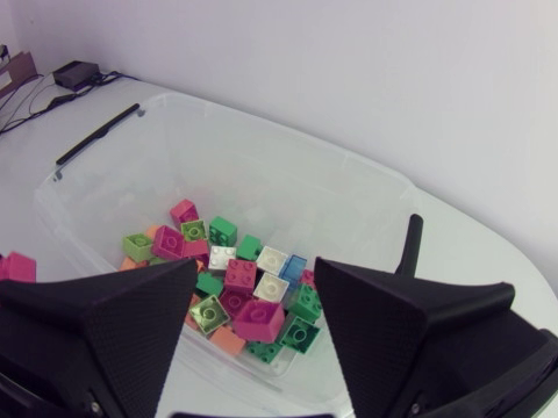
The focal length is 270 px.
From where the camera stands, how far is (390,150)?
1.497 feet

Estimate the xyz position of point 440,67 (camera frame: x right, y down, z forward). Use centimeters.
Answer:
(25.5, -21.2, 31.0)

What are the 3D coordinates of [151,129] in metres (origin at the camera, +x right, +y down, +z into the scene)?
(-0.137, -0.086, 0.253)

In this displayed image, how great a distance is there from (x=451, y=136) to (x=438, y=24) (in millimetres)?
189

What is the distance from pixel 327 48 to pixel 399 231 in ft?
1.156

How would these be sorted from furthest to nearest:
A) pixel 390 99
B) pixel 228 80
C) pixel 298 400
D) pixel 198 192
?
pixel 228 80 > pixel 390 99 > pixel 198 192 > pixel 298 400

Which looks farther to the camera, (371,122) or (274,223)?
(371,122)

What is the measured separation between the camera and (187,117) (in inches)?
10.04

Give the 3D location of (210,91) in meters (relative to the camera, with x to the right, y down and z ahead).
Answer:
(-0.158, -0.278, 0.566)

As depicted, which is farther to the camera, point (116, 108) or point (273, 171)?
point (116, 108)

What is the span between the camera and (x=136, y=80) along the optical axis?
65.2cm

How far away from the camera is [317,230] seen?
269mm

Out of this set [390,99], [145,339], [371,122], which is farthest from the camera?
[371,122]

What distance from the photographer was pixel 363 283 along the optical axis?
0.246ft

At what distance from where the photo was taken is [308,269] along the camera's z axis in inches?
12.35

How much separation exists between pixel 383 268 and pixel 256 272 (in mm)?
173

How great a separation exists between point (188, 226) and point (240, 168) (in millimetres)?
120

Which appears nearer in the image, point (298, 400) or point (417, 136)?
point (298, 400)

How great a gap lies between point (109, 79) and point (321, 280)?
2.881 ft

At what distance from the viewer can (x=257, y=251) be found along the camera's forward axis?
12.58 inches

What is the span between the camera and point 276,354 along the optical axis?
237 mm

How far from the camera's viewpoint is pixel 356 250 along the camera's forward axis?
0.258 metres

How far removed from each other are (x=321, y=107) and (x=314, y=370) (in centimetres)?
43.0
